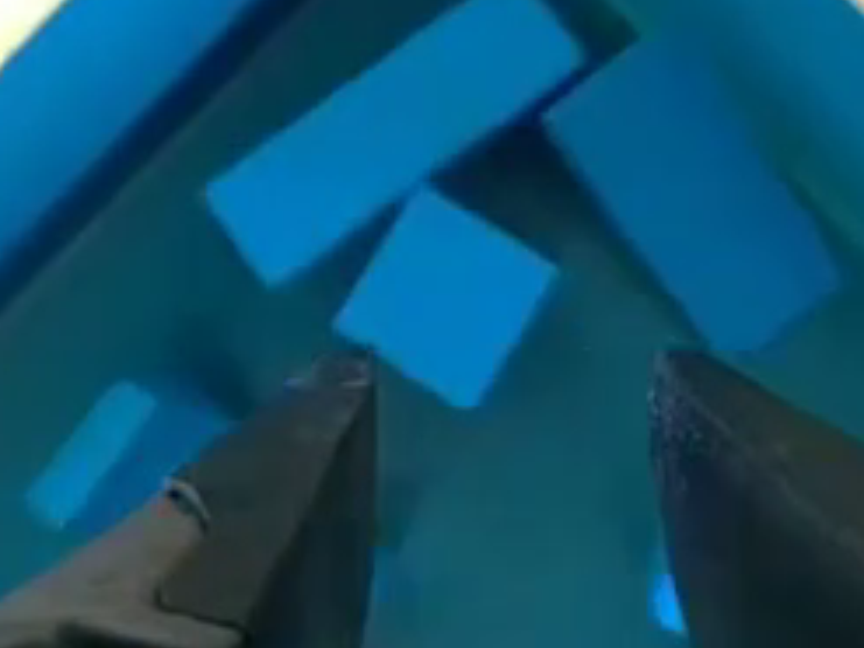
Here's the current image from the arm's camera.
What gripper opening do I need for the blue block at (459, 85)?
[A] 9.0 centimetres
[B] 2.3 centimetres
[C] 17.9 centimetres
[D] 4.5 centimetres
B
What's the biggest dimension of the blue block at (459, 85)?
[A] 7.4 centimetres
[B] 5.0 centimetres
A
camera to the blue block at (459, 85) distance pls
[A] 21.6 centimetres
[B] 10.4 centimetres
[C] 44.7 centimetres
A
